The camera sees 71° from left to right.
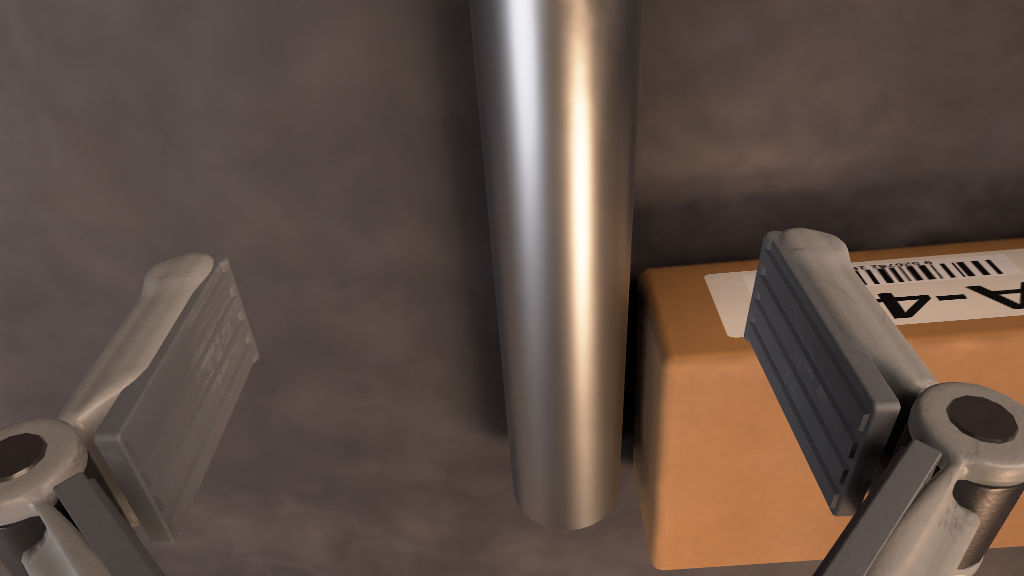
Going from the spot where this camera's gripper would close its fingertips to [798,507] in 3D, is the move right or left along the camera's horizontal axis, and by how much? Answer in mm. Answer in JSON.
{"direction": "right", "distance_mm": 121}

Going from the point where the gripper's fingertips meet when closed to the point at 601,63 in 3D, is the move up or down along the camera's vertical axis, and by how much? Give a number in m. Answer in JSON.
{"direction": "up", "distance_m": 0.062}

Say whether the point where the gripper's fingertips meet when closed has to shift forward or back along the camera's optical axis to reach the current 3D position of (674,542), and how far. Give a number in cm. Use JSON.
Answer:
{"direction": "forward", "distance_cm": 17.1}

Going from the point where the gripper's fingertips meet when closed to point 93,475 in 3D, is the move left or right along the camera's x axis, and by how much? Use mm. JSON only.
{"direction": "left", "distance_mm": 53}

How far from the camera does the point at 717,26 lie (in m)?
0.236

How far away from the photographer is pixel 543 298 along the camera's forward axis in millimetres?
241

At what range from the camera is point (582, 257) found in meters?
0.230

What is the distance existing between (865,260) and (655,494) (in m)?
0.125

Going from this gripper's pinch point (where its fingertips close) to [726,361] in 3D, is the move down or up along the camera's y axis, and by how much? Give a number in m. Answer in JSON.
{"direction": "down", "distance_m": 0.024}

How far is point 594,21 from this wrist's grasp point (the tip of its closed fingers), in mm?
90

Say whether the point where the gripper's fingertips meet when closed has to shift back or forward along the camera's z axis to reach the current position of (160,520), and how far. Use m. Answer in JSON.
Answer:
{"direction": "back", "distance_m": 0.032}

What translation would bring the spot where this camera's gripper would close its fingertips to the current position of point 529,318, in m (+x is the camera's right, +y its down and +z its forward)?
(0.009, 0.010, 0.112)

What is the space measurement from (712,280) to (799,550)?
13.2 centimetres

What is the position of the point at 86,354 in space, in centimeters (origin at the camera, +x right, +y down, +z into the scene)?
(-18.8, 2.9, 31.6)

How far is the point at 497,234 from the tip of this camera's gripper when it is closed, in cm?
10.4

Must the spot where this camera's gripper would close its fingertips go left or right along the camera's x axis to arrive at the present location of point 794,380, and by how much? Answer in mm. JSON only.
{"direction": "right", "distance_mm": 49}

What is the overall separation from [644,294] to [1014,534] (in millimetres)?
198

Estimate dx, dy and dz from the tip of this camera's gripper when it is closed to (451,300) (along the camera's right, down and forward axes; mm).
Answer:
(-23, 4, 166)

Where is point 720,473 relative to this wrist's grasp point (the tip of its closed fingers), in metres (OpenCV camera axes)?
(0.084, 0.072, 0.144)

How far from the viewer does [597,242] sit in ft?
0.751
